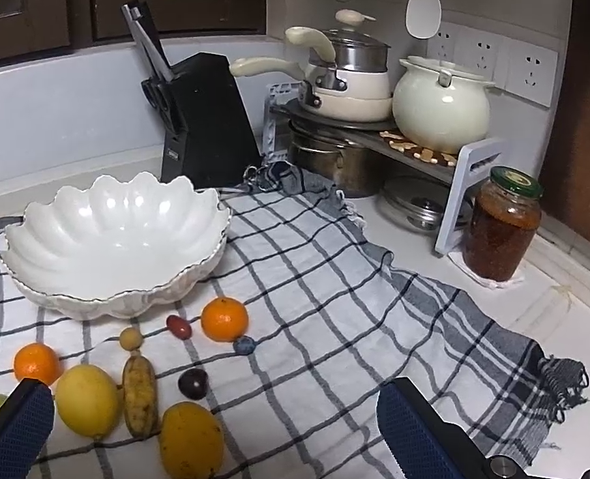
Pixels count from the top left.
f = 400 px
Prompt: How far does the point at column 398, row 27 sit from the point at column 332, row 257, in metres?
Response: 0.468

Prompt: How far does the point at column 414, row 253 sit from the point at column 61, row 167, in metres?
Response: 0.596

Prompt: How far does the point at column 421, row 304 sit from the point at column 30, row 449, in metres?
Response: 0.446

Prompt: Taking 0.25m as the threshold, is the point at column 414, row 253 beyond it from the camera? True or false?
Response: true

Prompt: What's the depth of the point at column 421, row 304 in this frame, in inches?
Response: 18.3

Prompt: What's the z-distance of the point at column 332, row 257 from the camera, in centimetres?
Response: 53.0

